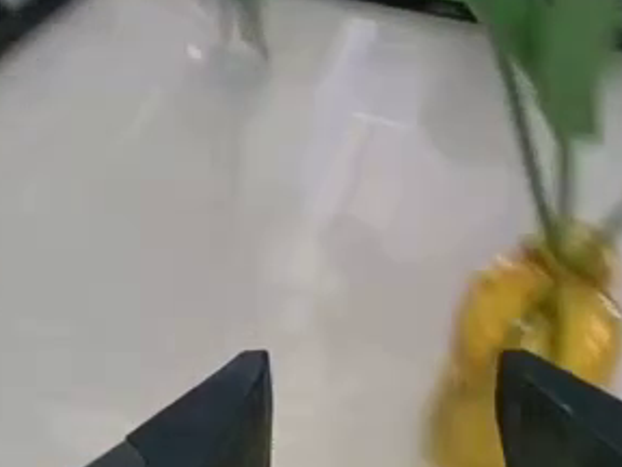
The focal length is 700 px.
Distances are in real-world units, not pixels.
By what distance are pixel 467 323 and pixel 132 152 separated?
286 millimetres

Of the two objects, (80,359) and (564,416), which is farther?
(80,359)

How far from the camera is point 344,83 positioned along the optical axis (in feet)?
1.839

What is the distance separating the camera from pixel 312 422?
342mm

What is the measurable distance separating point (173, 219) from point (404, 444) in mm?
199

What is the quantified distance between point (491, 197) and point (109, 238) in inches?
9.80

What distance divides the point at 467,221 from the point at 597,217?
8.9 cm

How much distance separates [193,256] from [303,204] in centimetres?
8.2

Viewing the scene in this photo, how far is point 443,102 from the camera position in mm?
549

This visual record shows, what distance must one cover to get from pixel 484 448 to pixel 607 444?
9.45 inches

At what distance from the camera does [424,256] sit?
0.429 metres

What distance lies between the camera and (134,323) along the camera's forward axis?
1.241 feet

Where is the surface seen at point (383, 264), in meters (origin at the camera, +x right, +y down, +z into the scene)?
(0.043, 0.019, 0.421)

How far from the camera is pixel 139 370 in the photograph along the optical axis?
0.357 m

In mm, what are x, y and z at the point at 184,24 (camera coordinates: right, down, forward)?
(-109, -179, 611)

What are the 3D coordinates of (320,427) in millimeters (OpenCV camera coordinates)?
(5, 95, 341)

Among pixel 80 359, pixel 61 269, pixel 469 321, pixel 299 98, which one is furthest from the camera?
pixel 299 98

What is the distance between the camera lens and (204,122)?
0.510 metres

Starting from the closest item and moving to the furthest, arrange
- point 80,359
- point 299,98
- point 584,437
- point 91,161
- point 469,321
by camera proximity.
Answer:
1. point 584,437
2. point 469,321
3. point 80,359
4. point 91,161
5. point 299,98

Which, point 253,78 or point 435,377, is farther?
point 253,78

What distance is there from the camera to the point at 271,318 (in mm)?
387

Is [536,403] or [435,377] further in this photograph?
[435,377]

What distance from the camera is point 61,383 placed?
348mm
